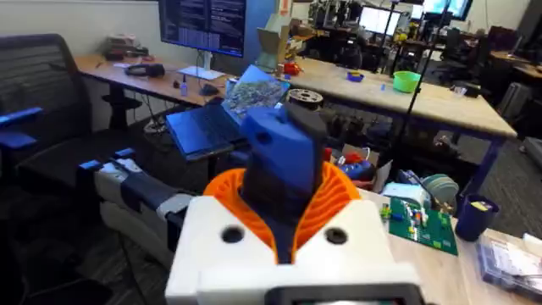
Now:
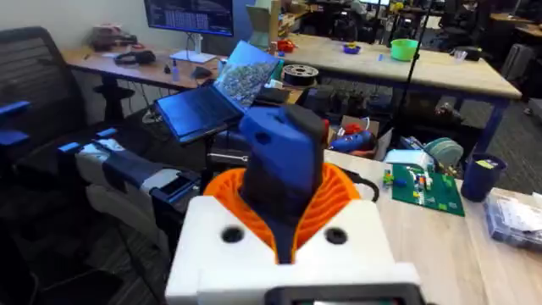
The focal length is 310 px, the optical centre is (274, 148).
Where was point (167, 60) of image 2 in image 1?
[176, 74]
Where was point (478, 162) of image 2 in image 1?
[472, 203]
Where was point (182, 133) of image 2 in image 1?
[189, 151]
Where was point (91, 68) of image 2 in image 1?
[101, 76]
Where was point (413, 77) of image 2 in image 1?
[413, 109]
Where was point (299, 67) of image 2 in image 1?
[304, 92]
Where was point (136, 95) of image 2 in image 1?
[143, 106]
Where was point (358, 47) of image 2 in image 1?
[362, 76]
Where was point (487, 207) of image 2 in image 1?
[479, 247]
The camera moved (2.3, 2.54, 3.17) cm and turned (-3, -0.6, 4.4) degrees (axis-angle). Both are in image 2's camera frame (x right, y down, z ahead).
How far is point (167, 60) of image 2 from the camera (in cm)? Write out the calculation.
In image 1: (176, 74)
Lens distortion: small
Without the rotation = (176, 74) rotated by (3, 0.6, -4.4) degrees = (172, 65)
Shift in x = 172 - 167 = 5 px, too small to triangulate
Depth ~ 193.9 cm
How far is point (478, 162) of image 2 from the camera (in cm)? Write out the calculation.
In image 1: (472, 203)
Lens distortion: small
Without the rotation = (472, 203) rotated by (3, 0.6, -4.4) degrees = (478, 171)
Shift in y = 171 - 162 = 9 px, too small to triangulate
Depth ~ 72.9 cm
